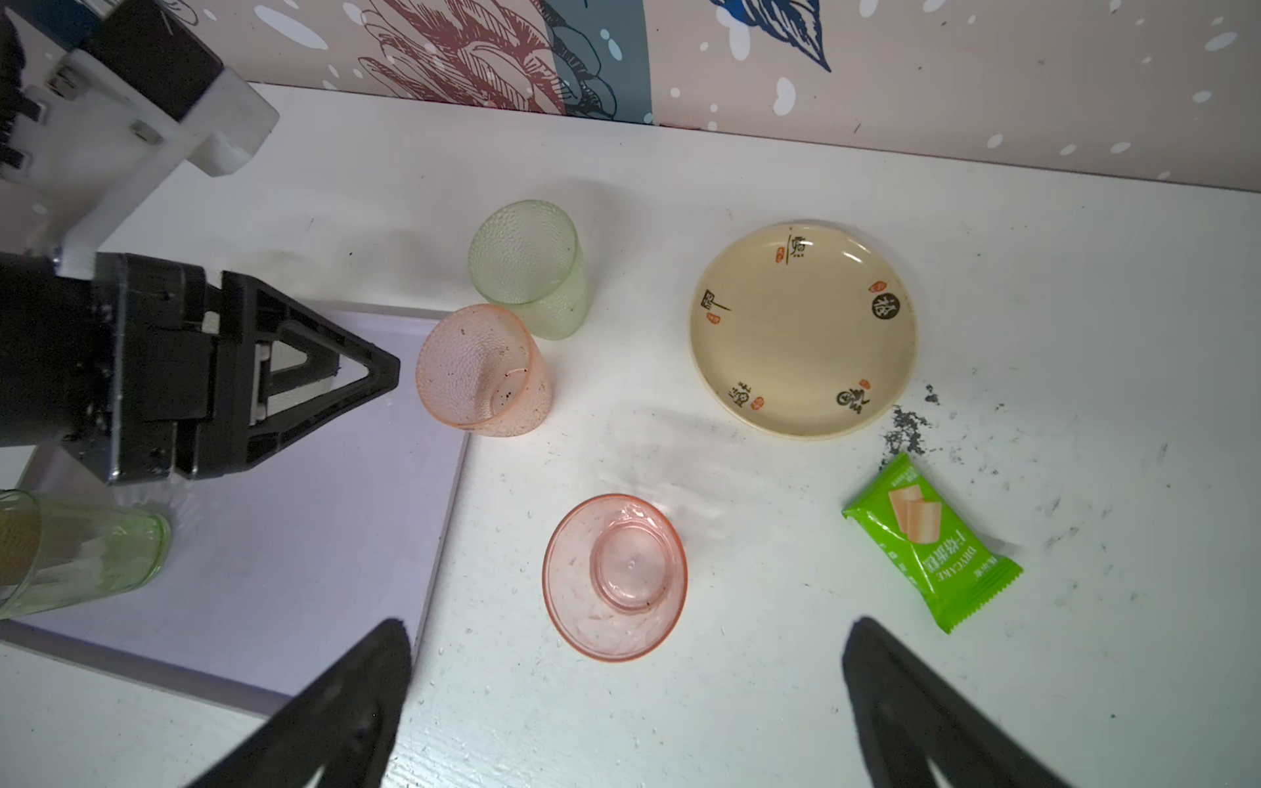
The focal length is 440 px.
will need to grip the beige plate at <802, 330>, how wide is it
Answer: Around 14.9 cm.
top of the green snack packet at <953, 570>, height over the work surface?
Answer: Around 1.9 cm.
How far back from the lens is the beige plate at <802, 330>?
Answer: Around 32.0 cm.
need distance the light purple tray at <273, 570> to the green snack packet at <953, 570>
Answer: Around 45.2 cm.
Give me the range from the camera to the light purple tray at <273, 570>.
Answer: Around 32.4 cm.
